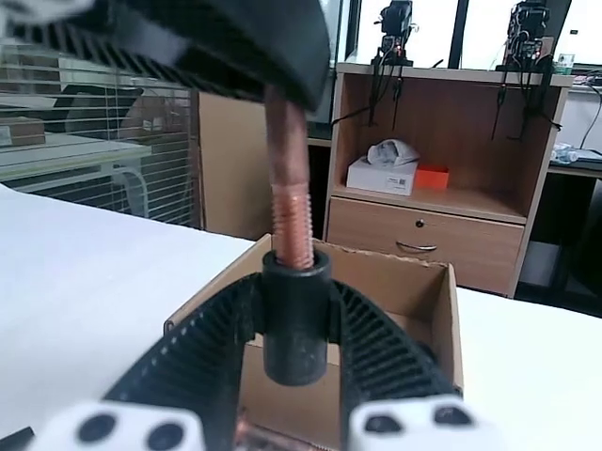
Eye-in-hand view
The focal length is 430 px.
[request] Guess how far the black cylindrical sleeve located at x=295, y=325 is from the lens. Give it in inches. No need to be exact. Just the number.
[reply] 5
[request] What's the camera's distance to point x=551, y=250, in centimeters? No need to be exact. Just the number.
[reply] 128
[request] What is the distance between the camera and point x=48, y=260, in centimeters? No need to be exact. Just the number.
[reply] 38
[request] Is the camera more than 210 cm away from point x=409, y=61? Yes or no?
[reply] No
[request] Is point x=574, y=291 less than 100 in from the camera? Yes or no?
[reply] Yes
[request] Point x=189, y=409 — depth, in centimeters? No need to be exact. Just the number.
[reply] 8
